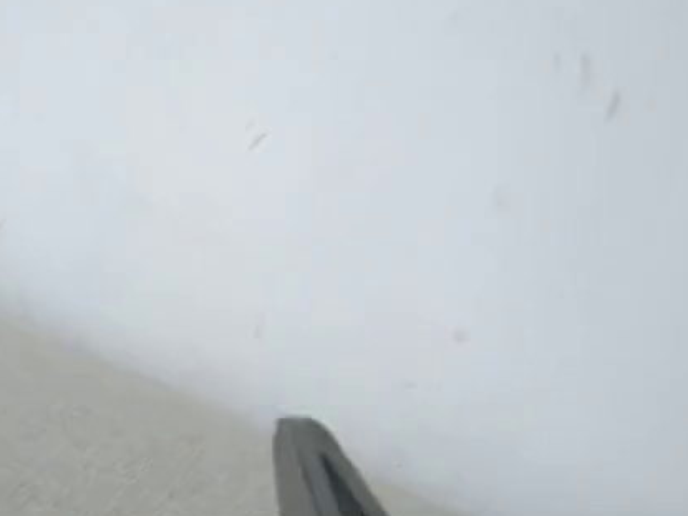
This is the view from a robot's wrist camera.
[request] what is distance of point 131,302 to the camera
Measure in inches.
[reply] 23.8 inches.
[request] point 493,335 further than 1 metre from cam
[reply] Nope.
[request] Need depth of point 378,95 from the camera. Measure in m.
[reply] 0.483 metres.
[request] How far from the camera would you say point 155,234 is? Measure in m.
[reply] 0.570 metres.
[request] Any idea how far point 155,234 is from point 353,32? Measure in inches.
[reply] 7.8 inches.
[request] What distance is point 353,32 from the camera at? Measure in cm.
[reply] 47.0 centimetres.
